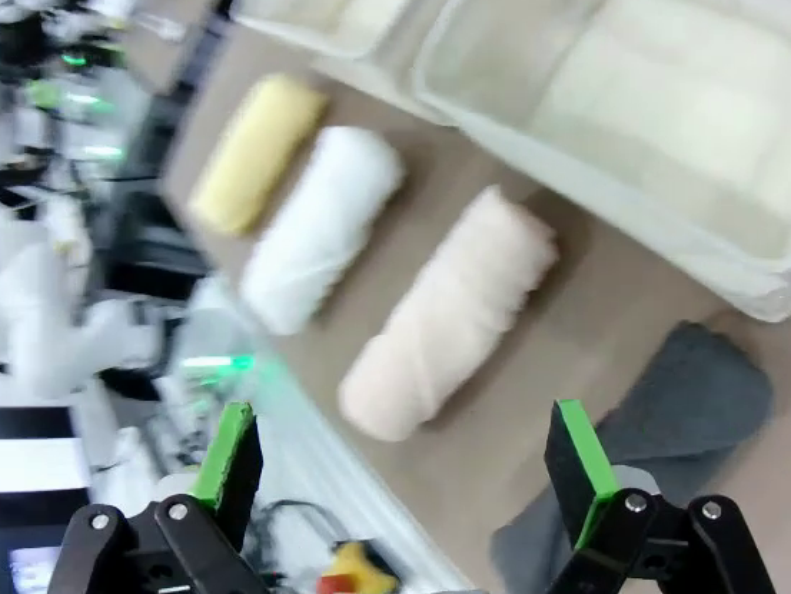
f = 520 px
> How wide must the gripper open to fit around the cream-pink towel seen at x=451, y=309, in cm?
7.9 cm
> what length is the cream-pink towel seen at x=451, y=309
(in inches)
8.4 in
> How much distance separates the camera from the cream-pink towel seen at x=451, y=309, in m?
0.370 m
